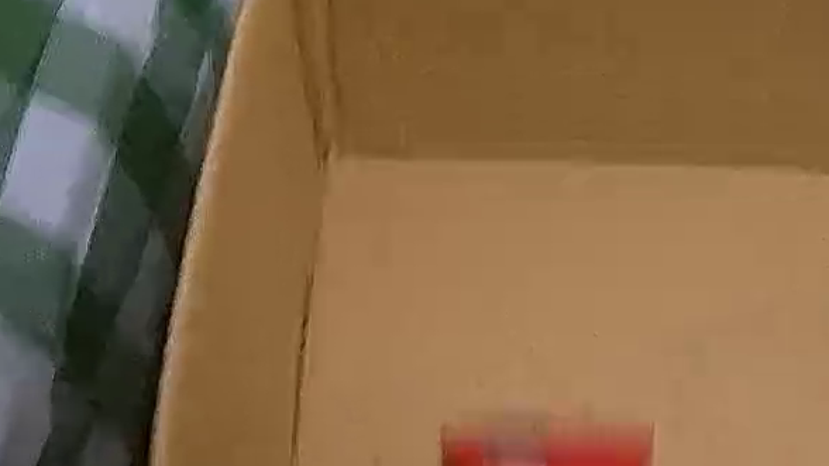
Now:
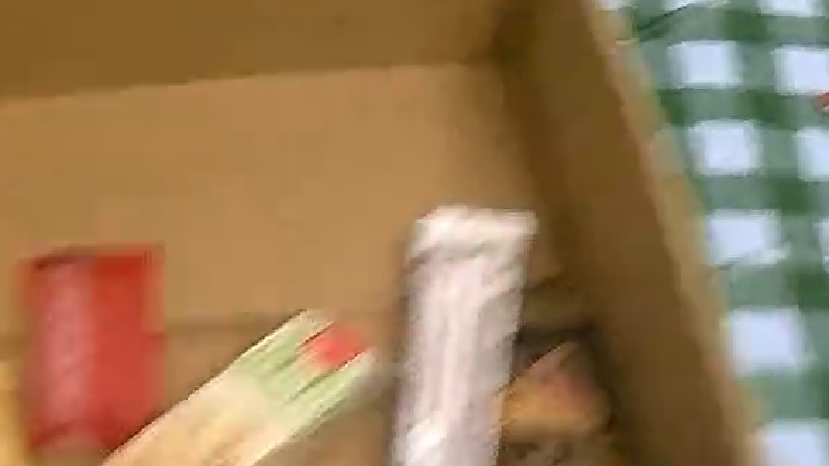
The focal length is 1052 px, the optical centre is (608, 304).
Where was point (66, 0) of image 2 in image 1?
[506, 35]
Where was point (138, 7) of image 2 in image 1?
[609, 58]
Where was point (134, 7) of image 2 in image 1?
[602, 57]
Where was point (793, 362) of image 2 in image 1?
out of view
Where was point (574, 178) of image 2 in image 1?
out of view
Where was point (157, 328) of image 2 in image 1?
out of view
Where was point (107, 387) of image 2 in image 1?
out of view
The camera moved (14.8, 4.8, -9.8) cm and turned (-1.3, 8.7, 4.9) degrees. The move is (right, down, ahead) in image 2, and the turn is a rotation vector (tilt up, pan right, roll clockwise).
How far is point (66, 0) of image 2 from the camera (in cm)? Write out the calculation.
In image 1: (506, 35)
Lens distortion: too large to triangulate
Estimated depth: about 39.2 cm
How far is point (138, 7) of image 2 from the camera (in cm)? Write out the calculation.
In image 1: (609, 58)
Lens distortion: too large to triangulate
Estimated depth: about 40.7 cm
